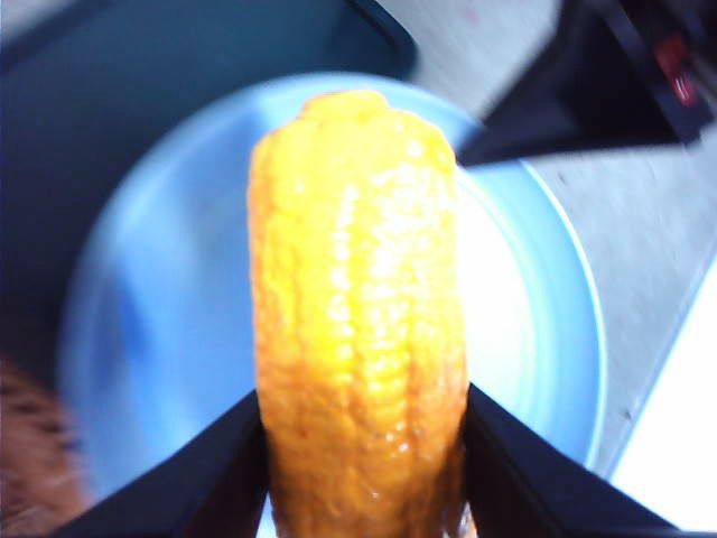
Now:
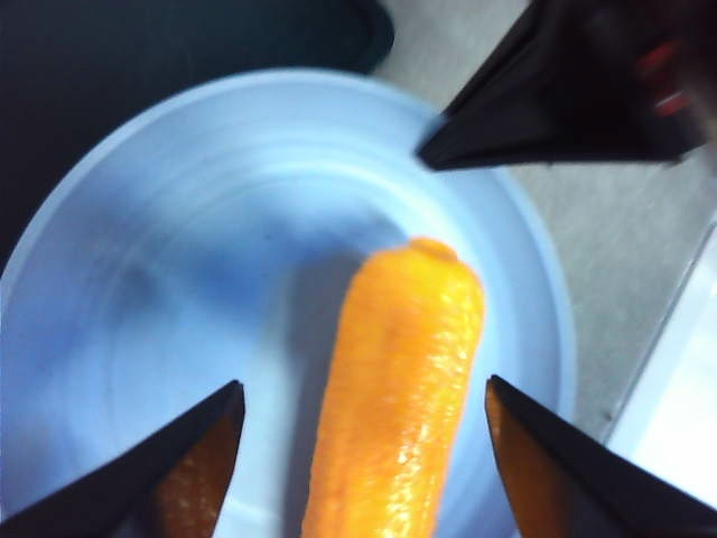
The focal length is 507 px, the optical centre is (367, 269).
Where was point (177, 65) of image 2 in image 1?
[229, 83]
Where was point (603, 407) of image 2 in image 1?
[622, 405]
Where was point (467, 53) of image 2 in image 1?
[485, 77]
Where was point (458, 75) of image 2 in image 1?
[477, 96]
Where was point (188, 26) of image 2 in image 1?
[239, 50]
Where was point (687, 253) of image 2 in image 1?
[696, 261]
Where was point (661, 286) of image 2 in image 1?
[673, 291]
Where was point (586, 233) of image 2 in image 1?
[599, 240]
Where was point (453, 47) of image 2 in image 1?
[471, 72]
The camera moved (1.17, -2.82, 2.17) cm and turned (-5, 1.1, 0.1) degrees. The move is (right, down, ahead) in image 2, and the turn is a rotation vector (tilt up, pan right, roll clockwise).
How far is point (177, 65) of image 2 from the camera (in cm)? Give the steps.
Same point in image 1: (229, 83)
Lens distortion: small
Corrected for the turn = (229, 83) rotated by (5, -1.1, -0.1) degrees = (213, 30)
Disparity in x = 213 - 177 = 36 px
Pixels from centre = 213 - 367 = -154 px
Depth = (focal length * move right - pixels from centre * move ahead) / disparity = (507 * 1.17 - (-154) * 2.17) / 36 = (593.19 - (-334.18)) / 36 = 927.37 / 36 = 25.8 cm
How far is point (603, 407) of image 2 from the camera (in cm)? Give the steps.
Same point in image 1: (622, 405)
Lens distortion: small
Corrected for the turn = (622, 405) rotated by (5, -1.1, -0.1) degrees = (605, 357)
Disparity in y = 357 - 407 = -50 px
Pixels from centre = 357 - 269 = 88 px
Depth = (focal length * move down - pixels from centre * move ahead) / disparity = (507 * (-2.82) - 88 * 2.17) / (-50) = (-1429.74 - 190.96) / (-50) = -1620.7 / (-50) = 32.4 cm
